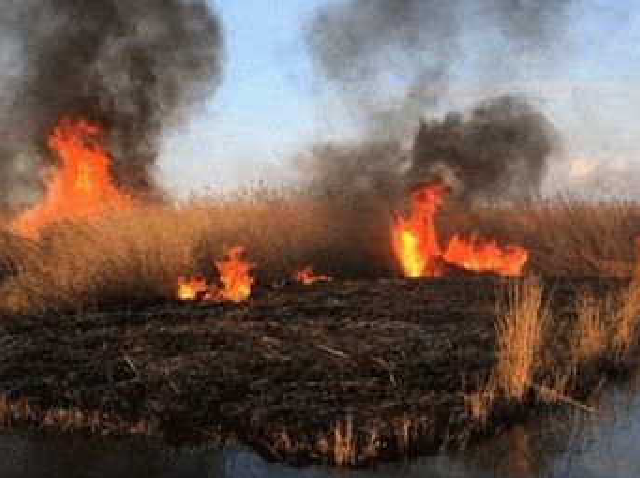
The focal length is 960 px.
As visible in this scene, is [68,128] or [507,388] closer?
[507,388]

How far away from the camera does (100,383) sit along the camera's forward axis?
1279 cm

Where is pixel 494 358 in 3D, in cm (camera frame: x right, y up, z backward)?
(246, -169, -1351)

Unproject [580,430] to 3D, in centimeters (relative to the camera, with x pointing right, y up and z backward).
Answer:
(303, -222, -1112)

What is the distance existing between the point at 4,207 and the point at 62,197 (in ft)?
32.1

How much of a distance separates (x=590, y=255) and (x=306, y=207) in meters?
8.74

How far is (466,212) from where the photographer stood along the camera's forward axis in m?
33.5

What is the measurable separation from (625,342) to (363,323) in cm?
439

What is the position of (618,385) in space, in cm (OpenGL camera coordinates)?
(434, -213, -1387)

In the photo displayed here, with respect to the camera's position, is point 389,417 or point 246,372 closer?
point 389,417

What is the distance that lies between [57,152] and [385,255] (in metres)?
12.7

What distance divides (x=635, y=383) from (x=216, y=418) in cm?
655

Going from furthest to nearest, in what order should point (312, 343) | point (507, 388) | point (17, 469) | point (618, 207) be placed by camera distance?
point (618, 207), point (312, 343), point (507, 388), point (17, 469)

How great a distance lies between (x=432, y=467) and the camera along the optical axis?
31.5 ft

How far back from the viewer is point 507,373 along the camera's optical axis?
12.0 m

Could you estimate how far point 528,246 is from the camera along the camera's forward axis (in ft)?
102

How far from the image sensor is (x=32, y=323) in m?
16.7

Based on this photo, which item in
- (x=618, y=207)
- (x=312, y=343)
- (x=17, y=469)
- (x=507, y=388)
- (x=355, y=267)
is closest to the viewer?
(x=17, y=469)

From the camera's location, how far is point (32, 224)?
27718 mm

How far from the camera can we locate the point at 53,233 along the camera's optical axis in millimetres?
22105

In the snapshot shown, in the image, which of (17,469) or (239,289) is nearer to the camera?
(17,469)

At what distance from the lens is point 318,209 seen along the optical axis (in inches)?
1181

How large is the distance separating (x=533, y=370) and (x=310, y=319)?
498cm
